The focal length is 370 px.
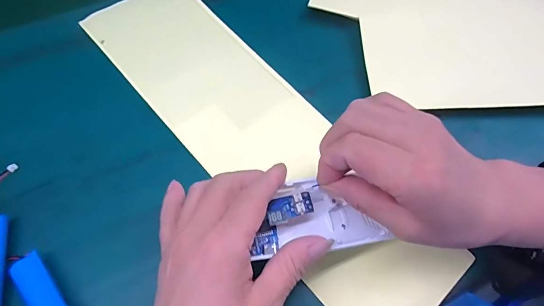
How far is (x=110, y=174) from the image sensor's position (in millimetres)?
314

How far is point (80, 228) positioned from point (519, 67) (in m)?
0.49

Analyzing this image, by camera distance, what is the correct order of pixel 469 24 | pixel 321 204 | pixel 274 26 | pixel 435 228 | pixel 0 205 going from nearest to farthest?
pixel 435 228, pixel 321 204, pixel 0 205, pixel 274 26, pixel 469 24

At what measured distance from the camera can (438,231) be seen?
0.677ft

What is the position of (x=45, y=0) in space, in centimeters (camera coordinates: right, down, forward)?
(-63.6, -43.3, 110.3)

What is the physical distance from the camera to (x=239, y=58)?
0.36 m

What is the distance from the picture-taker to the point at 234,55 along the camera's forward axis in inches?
14.26

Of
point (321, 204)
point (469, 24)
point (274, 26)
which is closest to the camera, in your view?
point (321, 204)

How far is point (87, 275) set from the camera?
0.28 meters

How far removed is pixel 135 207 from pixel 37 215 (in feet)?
0.23

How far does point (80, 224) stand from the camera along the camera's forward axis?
0.971 feet

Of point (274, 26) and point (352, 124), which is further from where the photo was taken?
point (274, 26)

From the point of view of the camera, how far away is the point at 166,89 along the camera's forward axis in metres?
0.35

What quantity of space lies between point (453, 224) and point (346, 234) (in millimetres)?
79

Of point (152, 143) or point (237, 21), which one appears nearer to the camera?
point (152, 143)

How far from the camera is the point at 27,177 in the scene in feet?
1.03

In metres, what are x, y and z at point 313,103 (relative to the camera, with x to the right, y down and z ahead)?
(0.039, -0.046, 0.338)

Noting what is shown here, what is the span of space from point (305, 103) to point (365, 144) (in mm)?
138

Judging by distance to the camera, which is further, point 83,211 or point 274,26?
point 274,26

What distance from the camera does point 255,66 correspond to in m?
0.35

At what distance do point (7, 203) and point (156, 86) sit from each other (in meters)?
0.15

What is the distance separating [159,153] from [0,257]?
0.13 metres

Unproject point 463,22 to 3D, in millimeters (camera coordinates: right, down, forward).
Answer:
(229, -155, 423)
